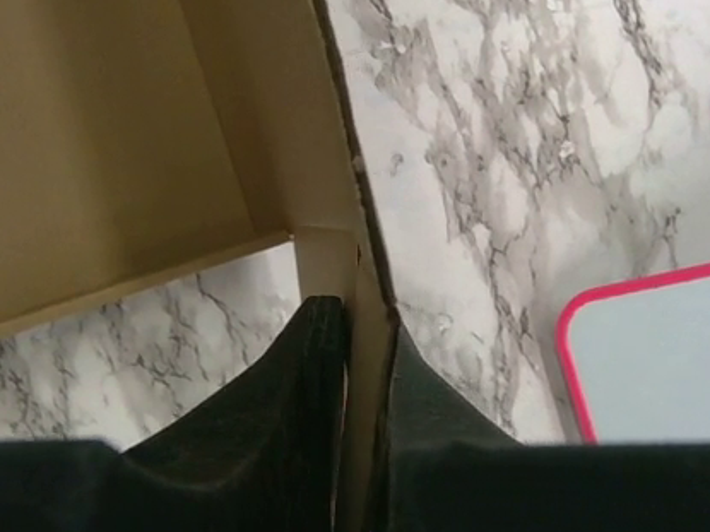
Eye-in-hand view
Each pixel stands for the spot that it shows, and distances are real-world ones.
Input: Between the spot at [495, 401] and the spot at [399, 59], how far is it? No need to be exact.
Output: 19 centimetres
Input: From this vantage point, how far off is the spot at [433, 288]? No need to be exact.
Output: 38 centimetres
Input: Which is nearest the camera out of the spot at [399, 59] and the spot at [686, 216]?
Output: the spot at [399, 59]
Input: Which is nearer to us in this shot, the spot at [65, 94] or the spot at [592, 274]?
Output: the spot at [65, 94]
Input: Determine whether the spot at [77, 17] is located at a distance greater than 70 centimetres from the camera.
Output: no
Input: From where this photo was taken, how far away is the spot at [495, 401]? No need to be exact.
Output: 39 centimetres
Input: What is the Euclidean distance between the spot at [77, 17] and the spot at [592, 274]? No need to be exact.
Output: 29 centimetres
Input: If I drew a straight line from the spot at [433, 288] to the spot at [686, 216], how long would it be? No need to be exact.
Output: 17 centimetres
